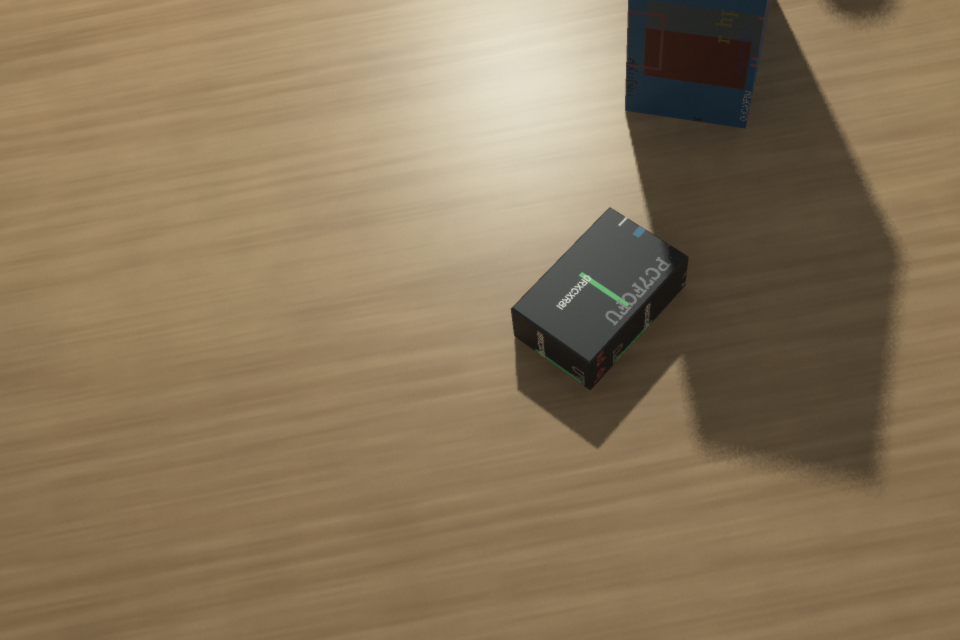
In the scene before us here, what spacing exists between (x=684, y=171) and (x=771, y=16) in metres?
0.118

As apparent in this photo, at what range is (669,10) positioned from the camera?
536 mm

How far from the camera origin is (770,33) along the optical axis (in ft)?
2.048

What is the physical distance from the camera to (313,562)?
1.617 feet

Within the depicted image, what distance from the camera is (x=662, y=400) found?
517mm

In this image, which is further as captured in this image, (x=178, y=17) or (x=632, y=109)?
(x=178, y=17)

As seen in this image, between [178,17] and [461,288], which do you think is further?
[178,17]

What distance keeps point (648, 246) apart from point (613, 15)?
177mm

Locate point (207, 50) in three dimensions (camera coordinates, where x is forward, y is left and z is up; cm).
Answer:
(65.5, 15.6, 15.4)

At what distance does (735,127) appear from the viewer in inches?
23.36

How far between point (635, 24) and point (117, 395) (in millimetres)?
304

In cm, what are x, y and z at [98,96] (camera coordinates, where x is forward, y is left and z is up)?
(64.5, 21.4, 12.6)

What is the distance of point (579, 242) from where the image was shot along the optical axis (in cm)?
53.3

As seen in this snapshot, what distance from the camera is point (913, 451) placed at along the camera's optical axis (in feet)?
1.623

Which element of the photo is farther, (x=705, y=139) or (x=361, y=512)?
(x=705, y=139)

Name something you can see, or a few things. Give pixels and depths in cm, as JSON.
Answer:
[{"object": "box", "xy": [599, 297], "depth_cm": 51.7}]

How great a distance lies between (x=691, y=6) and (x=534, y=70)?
11.7 cm

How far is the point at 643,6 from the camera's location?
539mm
